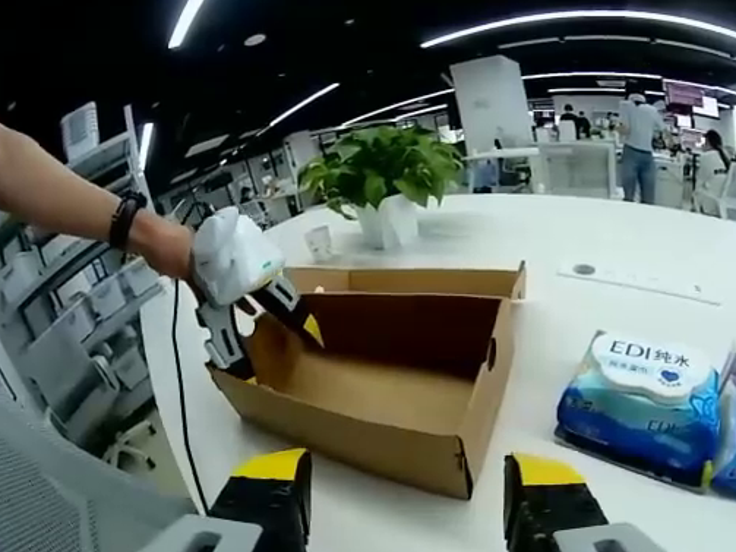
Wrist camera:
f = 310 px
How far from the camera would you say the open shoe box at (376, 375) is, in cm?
approximately 34.6 cm
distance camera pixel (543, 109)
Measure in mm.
approximately 4725 mm
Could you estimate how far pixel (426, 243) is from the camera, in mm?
approximately 730 mm
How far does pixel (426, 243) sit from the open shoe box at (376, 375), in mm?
approximately 449 mm
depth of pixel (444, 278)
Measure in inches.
approximately 17.9 in
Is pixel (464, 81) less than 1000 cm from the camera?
yes
